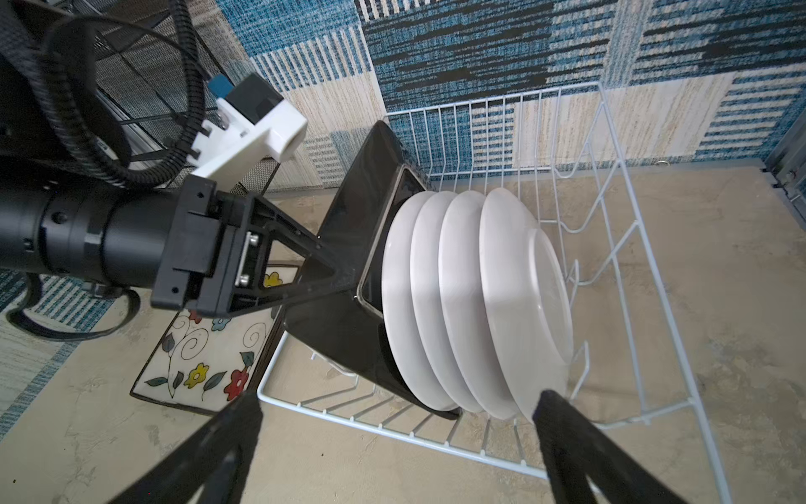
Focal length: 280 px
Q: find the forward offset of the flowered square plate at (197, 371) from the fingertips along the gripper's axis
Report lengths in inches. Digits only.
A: 9.1
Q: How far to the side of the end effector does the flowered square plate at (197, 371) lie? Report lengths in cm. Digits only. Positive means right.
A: -29.6
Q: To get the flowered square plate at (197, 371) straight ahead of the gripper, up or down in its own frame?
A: down
